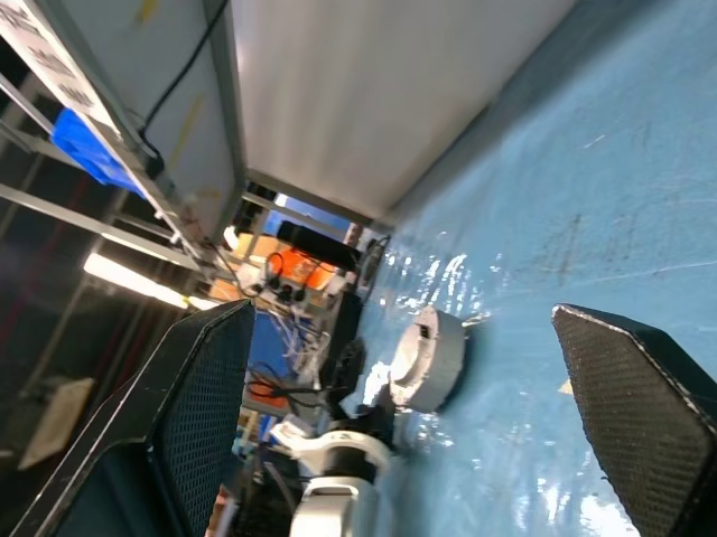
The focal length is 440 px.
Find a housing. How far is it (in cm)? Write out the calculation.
Position in the image: (431, 359)
Edge pixels: (406, 410), (450, 314)
Size in the image = sqrt((450 - 406)^2 + (410 - 314)^2) = 106 px
Physical size: about 9.0 cm
Distance from the camera = focal length * physical size / size in the image = 440 * 9.0 / 106 = 37.4 cm
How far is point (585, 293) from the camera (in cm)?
25.9
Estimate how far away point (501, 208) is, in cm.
43.2
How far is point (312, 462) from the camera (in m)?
0.42
